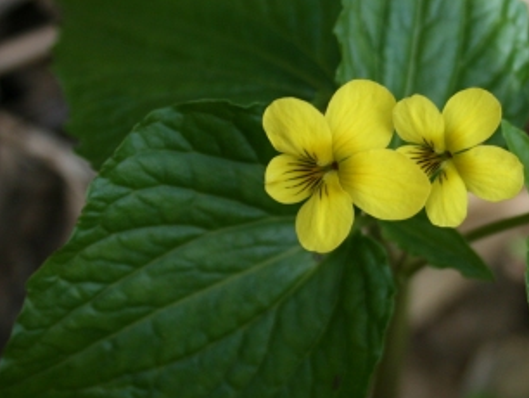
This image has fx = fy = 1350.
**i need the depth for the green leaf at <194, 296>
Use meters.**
0.163 meters.

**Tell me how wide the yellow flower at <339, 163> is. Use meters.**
I'd put it at 0.017 meters.

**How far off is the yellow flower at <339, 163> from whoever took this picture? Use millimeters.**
Depth: 149 millimeters.

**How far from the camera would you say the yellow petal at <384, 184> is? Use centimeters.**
Its depth is about 14.4 centimeters.

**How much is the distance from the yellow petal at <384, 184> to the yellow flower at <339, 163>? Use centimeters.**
Roughly 0.7 centimeters in a straight line.

